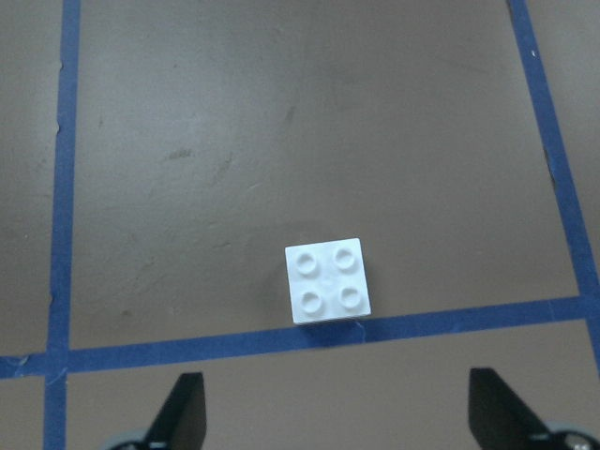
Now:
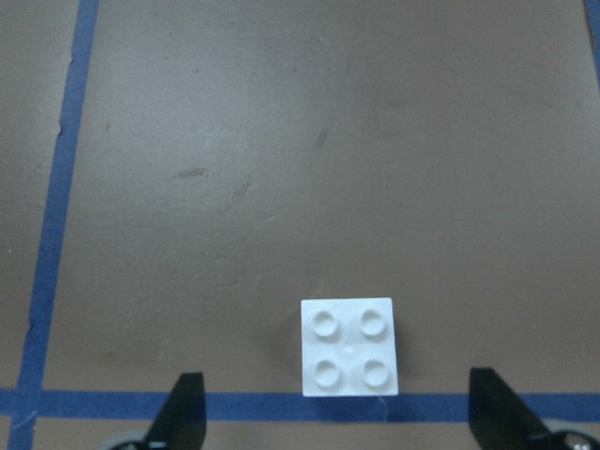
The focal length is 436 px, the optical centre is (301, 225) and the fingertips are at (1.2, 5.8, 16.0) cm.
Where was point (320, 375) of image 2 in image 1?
[306, 305]
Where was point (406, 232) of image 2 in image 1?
[368, 186]
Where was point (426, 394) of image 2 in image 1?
[395, 316]
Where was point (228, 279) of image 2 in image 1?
[221, 241]
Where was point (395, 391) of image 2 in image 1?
[368, 311]
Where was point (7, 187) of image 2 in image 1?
[17, 181]
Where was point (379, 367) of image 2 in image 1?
[353, 293]
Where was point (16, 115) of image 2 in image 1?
[17, 118]
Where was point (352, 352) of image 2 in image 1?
[330, 284]
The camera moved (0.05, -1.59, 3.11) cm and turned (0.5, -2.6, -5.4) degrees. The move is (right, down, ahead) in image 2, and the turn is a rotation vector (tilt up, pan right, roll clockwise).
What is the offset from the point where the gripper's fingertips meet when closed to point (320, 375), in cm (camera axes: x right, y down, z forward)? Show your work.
Same point in image 1: (306, 305)
Lens distortion: small
With the camera's turn undone = (306, 305) rotated by (-0.5, 2.6, 5.4) degrees = (318, 310)
Parallax in y = 310 - 375 = -65 px
Pixels from centre = 310 - 225 = 85 px
Depth = (focal length × move down - pixels from centre × move ahead) / parallax = (436 × (-1.59) - 85 × 3.11) / (-65) = (-693.24 - 264.35) / (-65) = -957.59 / (-65) = 14.7 cm
Right of the camera = (x - centre x) × depth / focal length = (320 - 301) × 14.7 / 436 = 0.6 cm
Down from the camera = (y - centre y) × depth / focal length = (375 - 225) × 14.7 / 436 = 5.1 cm
From the fingertips = (right, down, depth) - fingertips = (0.6, 5.1, 14.7) - (1.2, 5.8, 16.0) = (-0.6, -0.7, -1.3) cm
Is that point where the fingertips would close? yes
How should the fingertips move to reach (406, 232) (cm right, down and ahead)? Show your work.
Same point in image 1: (368, 186)
Lens distortion: small
With the camera's turn undone = (368, 186) rotated by (-0.5, 2.6, 5.4) degrees = (392, 197)
Parallax in y = 197 - 232 = -35 px
Pixels from centre = 197 - 225 = -28 px
Depth = (focal length × move down - pixels from centre × move ahead) / parallax = (436 × (-1.59) - (-28) × 3.11) / (-35) = (-693.24 - (-87.08)) / (-35) = -606.16 / (-35) = 17.3 cm
Right of the camera = (x - centre x) × depth / focal length = (406 - 301) × 17.3 / 436 = 4.2 cm
Down from the camera = (y - centre y) × depth / focal length = (232 - 225) × 17.3 / 436 = 0.3 cm
From the fingertips = (right, down, depth) - fingertips = (4.2, 0.3, 17.3) - (1.2, 5.8, 16.0) = (3.0, -5.5, 1.3) cm
Is that point where the fingertips would close? no
